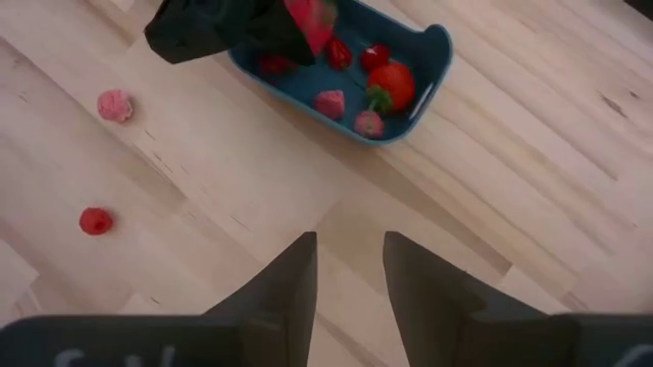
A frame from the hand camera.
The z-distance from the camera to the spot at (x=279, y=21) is 19.5 cm.
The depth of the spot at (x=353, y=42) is 29.7 cm.
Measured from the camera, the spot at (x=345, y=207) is 29.2 cm away.
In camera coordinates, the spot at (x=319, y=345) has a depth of 28.2 cm.
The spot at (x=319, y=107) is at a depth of 28.4 cm.
